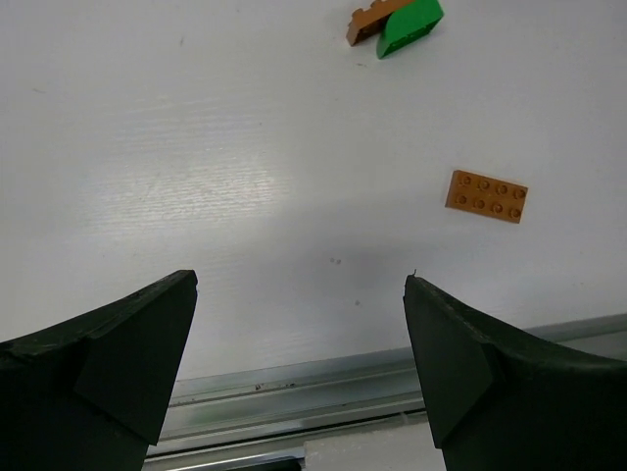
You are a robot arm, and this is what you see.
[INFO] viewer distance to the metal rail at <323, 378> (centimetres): 33
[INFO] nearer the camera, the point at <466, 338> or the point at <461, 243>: point at <466, 338>
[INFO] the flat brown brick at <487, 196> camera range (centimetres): 32
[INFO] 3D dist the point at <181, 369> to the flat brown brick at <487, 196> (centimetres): 29
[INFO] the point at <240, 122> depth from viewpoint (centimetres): 31
